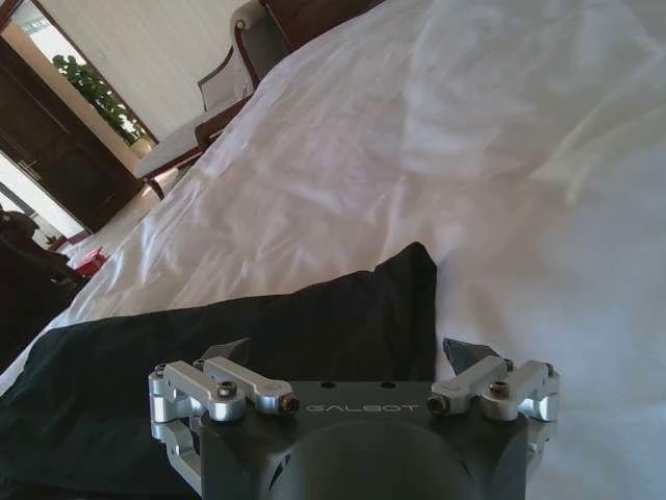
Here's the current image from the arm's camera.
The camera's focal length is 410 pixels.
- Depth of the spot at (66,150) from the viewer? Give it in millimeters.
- 4453 millimeters
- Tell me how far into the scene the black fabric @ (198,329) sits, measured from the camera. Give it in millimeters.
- 394 millimeters
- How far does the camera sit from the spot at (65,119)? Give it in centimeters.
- 450 centimeters
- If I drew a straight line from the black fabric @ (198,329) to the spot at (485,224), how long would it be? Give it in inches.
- 11 inches
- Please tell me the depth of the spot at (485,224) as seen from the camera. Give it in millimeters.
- 299 millimeters
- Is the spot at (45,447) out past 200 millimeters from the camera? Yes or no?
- Yes
